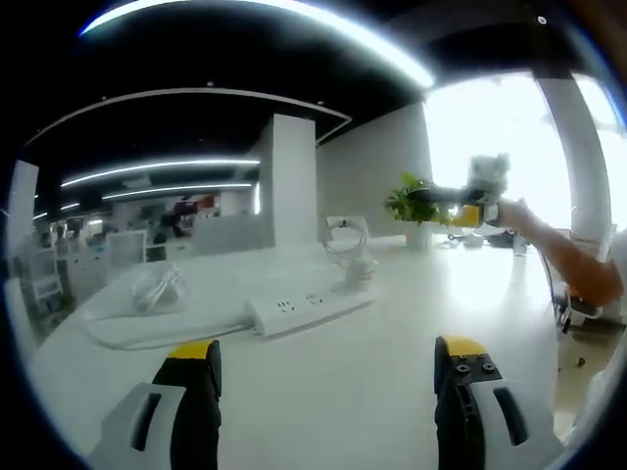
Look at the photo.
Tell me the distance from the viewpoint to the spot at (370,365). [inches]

6.7in

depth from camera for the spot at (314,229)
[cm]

323.1cm

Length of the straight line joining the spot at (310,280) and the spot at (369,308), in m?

0.200m

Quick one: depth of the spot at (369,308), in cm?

30.4cm

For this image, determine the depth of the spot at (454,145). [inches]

70.5in

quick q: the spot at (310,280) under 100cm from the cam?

yes

